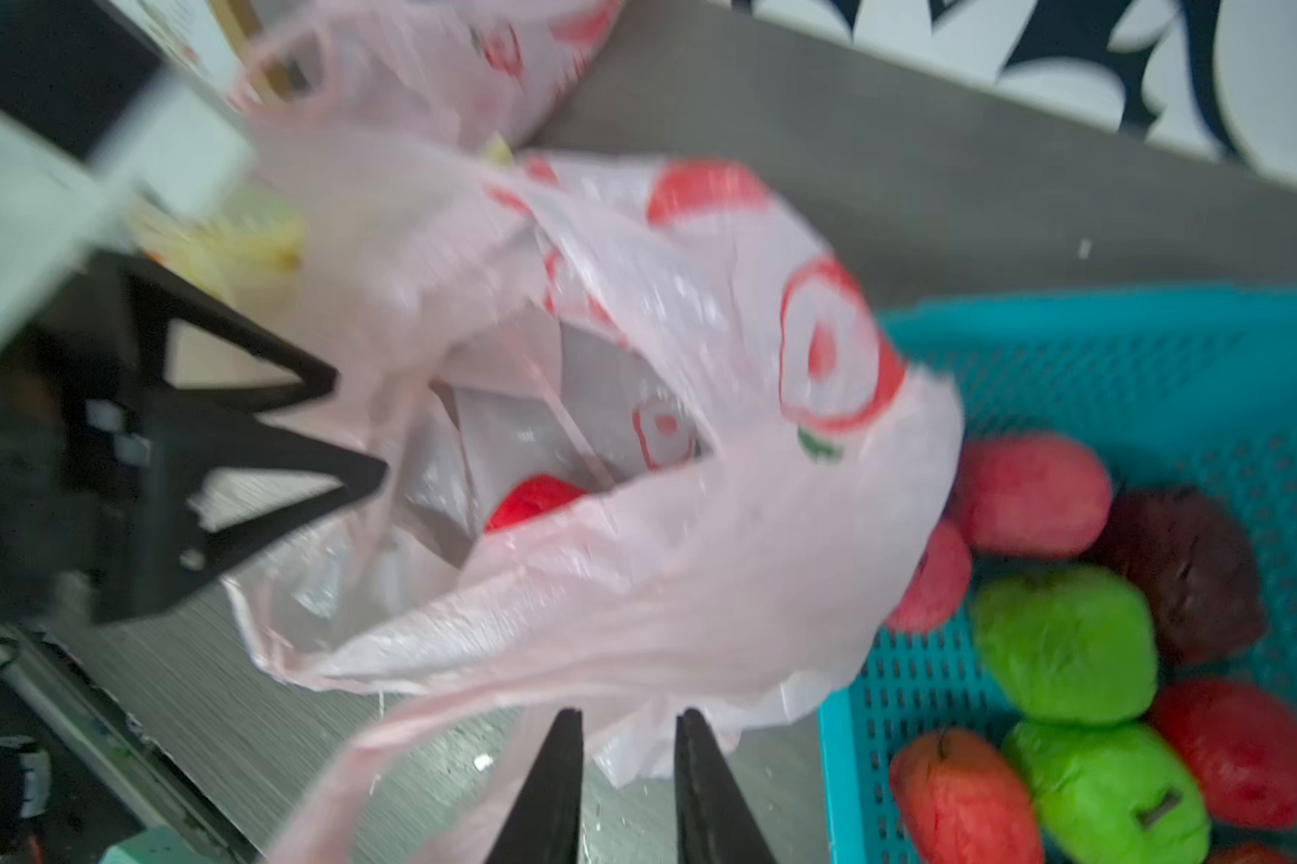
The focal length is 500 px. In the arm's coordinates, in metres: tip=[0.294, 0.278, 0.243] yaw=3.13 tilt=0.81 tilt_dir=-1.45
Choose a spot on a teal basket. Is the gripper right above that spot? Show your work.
Teal basket: pixel (1213, 386)
Where the gripper would land: (701, 664)
Error right in the image ~ 0.266 m
Error up in the image ~ 0.128 m
Image right, in the arm's axes = (cos(yaw), sin(yaw)) = (cos(3.13), sin(3.13)) = (-1.000, 0.012)
Image up, in the arm's axes = (-sin(yaw), cos(yaw)) = (-0.012, -1.000)
Move = error right * image right + error up * image up = 0.266 * (-1.000, 0.012) + 0.128 * (-0.012, -1.000) = (-0.268, -0.125) m
New position = tip + move = (0.294, 0.278) + (-0.268, -0.125) = (0.026, 0.153) m
Distance to move = sqrt((-0.268)**2 + (-0.125)**2) = 0.296 m
Lined up (within 0.02 m)? 0.296 >= 0.02, so no
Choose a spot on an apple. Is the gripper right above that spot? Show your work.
Apple: pixel (1115, 790)
Where the gripper would land: (701, 664)
Error right in the image ~ 0.184 m
Error up in the image ~ -0.043 m
Image right, in the arm's axes = (cos(yaw), sin(yaw)) = (cos(3.13), sin(3.13)) = (-1.000, 0.012)
Image up, in the arm's axes = (-sin(yaw), cos(yaw)) = (-0.012, -1.000)
Move = error right * image right + error up * image up = 0.184 * (-1.000, 0.012) + (-0.043) * (-0.012, -1.000) = (-0.183, 0.045) m
New position = tip + move = (0.294, 0.278) + (-0.183, 0.045) = (0.111, 0.323) m
Distance to move = sqrt((-0.183)**2 + 0.045**2) = 0.188 m
Lined up (within 0.02 m)? 0.188 >= 0.02, so no
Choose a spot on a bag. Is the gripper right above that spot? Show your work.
Bag: pixel (459, 72)
Where the gripper would land: (701, 664)
Error right in the image ~ -0.152 m
Error up in the image ~ 0.362 m
Image right, in the arm's axes = (cos(yaw), sin(yaw)) = (cos(3.13), sin(3.13)) = (-1.000, 0.012)
Image up, in the arm's axes = (-sin(yaw), cos(yaw)) = (-0.012, -1.000)
Move = error right * image right + error up * image up = -0.152 * (-1.000, 0.012) + 0.362 * (-0.012, -1.000) = (0.148, -0.364) m
New position = tip + move = (0.294, 0.278) + (0.148, -0.364) = (0.442, -0.086) m
Distance to move = sqrt(0.148**2 + (-0.364)**2) = 0.393 m
Lined up (within 0.02 m)? 0.393 >= 0.02, so no
